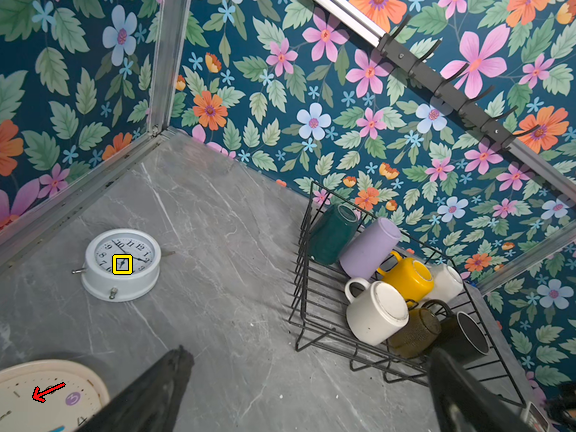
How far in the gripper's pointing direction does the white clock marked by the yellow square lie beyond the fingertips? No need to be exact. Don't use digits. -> Eight inches.
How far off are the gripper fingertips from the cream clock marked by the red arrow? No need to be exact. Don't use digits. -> Eleven inches.
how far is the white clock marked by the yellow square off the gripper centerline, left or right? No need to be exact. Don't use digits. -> Left by nine inches.
